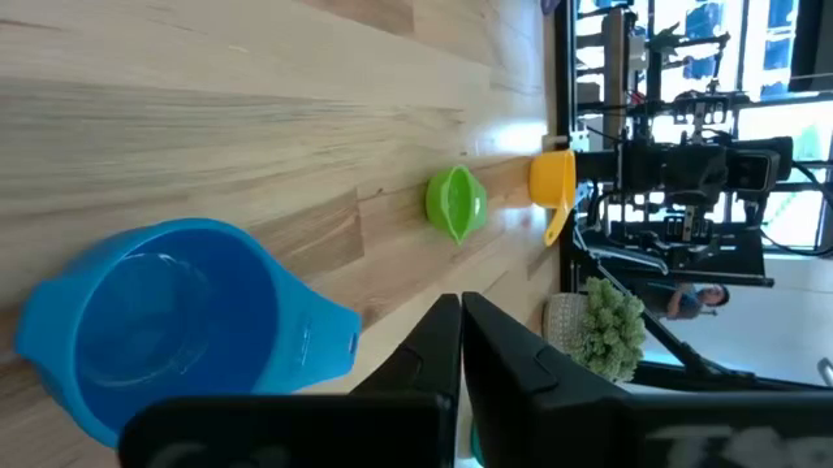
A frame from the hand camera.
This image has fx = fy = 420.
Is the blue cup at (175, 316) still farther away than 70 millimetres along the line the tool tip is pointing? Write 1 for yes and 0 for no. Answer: 0
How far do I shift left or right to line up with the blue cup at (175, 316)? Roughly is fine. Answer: About 4 inches left.
